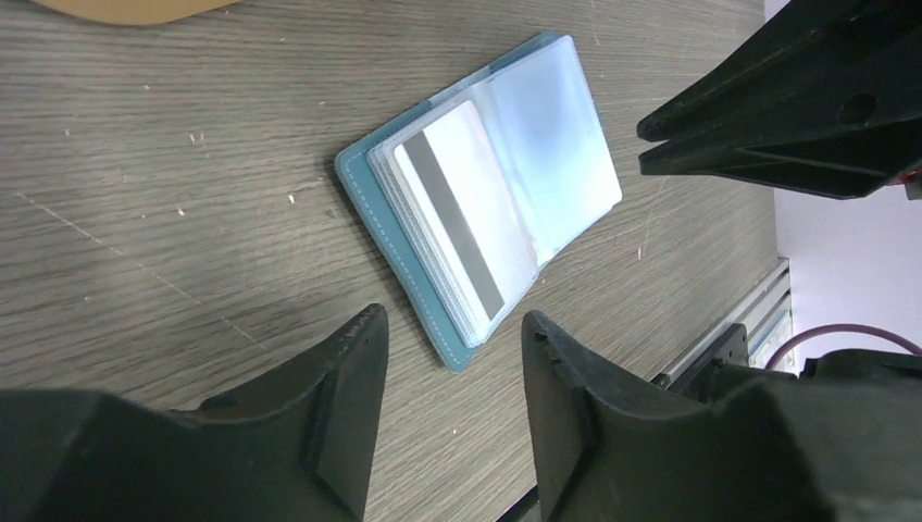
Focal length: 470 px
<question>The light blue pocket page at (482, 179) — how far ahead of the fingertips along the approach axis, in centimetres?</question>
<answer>About 8 centimetres.</answer>
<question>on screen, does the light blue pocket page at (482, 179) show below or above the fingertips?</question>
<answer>Above.</answer>
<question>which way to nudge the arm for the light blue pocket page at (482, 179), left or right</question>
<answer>Right.</answer>
